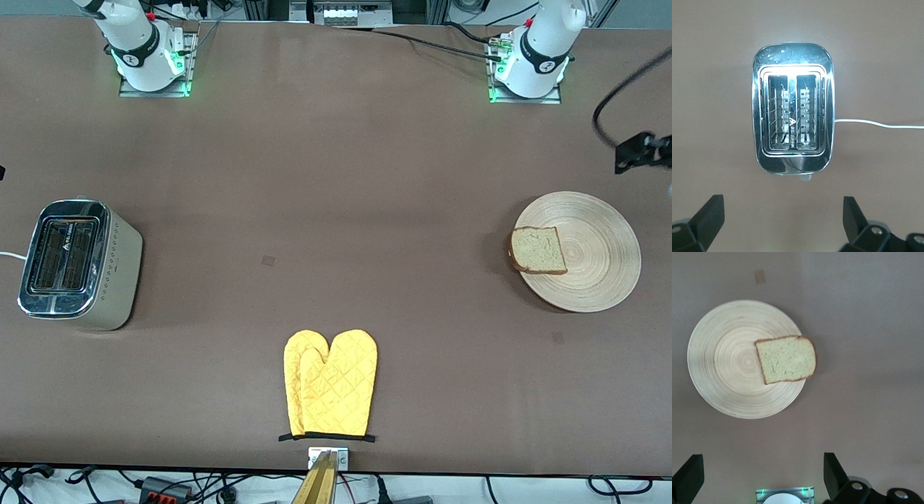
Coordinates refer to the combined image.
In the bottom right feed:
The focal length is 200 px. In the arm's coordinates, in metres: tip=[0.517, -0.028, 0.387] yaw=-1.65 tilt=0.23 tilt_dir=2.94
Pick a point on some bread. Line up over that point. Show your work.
Bread: at (786, 359)
Spot straight below the gripper: (777, 360)
Error right in the picture ≈ 0.023 m
Error up in the picture ≈ 0.002 m
Picture right, in the arm's axes = (cos(yaw), sin(yaw)) = (cos(-1.65), sin(-1.65)) = (-0.079, -0.997)
Picture up, in the arm's axes = (-sin(yaw), cos(yaw)) = (0.997, -0.079)
Move = error right · picture right + error up · picture up = 0.023 · (-0.079, -0.997) + 0.002 · (0.997, -0.079) = (0.000, -0.023) m
Target = tip + move = (0.517, -0.028) + (0.000, -0.023) = (0.517, -0.051) m
Length of the move = √(0.000² + (-0.023)²) = 0.023 m
Lined up to begin with (within 0.02 m)? 0.023 ≥ 0.02, so no
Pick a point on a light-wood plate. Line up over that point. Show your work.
Light-wood plate: at (729, 362)
Spot straight below the gripper: (777, 360)
Error right in the picture ≈ -0.126 m
Error up in the picture ≈ -0.012 m
Picture right, in the arm's axes = (cos(yaw), sin(yaw)) = (cos(-1.65), sin(-1.65)) = (-0.079, -0.997)
Picture up, in the arm's axes = (-sin(yaw), cos(yaw)) = (0.997, -0.079)
Move = error right · picture right + error up · picture up = -0.126 · (-0.079, -0.997) + (-0.012) · (0.997, -0.079) = (-0.002, 0.127) m
Target = tip + move = (0.517, -0.028) + (-0.002, 0.127) = (0.515, 0.099) m
Length of the move = √((-0.002)² + 0.127²) = 0.127 m
Lined up to begin with (within 0.02 m)? 0.127 ≥ 0.02, so no
